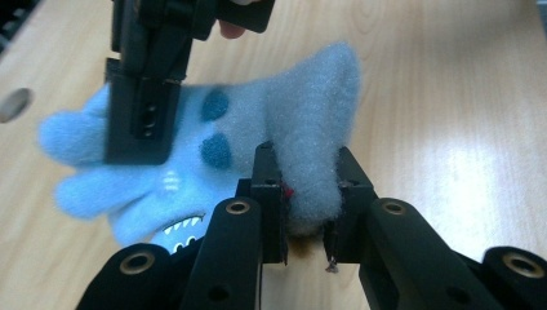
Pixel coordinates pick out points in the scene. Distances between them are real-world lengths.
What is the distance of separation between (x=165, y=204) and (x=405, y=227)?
0.094 metres

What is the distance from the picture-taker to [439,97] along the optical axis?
0.201 m

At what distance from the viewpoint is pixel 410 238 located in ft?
0.201

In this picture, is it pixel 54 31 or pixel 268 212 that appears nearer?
pixel 268 212

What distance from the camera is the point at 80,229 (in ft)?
0.753

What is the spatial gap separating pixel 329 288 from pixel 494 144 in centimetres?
14.0

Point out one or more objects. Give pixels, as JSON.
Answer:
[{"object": "blue glove", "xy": [271, 129]}]

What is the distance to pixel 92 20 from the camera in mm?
366

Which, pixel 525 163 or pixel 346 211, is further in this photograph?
pixel 525 163

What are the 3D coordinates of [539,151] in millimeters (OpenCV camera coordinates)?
(163, -2, 170)

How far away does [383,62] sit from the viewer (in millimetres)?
225

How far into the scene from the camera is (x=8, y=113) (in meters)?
0.325

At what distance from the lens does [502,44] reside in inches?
8.14

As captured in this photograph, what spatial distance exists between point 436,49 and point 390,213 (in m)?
0.203

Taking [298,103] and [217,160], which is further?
[217,160]

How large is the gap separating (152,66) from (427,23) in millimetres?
232

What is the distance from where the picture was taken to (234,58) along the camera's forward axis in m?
0.268

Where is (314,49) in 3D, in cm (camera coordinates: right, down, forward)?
(3.6, -9.4, 24.9)
